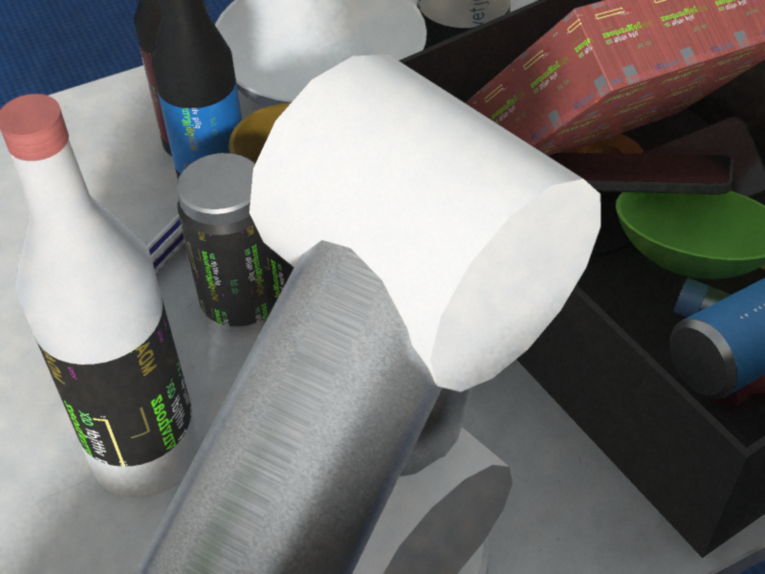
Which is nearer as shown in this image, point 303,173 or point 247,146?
point 303,173

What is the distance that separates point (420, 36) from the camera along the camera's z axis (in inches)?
38.13

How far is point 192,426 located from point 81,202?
217 mm

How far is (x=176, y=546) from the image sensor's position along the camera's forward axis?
0.43 metres

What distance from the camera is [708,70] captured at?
0.78 metres

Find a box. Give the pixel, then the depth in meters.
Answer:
(622,68), 0.697 meters

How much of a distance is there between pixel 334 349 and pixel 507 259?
79mm

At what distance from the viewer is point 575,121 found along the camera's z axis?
2.430ft

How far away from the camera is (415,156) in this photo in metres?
0.44

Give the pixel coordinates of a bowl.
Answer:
(696, 231)

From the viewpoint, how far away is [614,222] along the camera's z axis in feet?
2.79

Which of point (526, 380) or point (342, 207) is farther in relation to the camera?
point (526, 380)

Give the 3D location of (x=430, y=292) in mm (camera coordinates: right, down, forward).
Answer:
(19, 2, 428)

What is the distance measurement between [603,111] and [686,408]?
0.757ft

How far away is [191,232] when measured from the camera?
0.75 metres

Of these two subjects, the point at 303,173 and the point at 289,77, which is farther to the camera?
the point at 289,77

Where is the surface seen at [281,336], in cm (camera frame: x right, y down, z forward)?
(-4.2, 2.0, 45.2)

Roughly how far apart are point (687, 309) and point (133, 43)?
1.62 m

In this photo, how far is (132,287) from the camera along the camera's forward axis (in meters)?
0.59
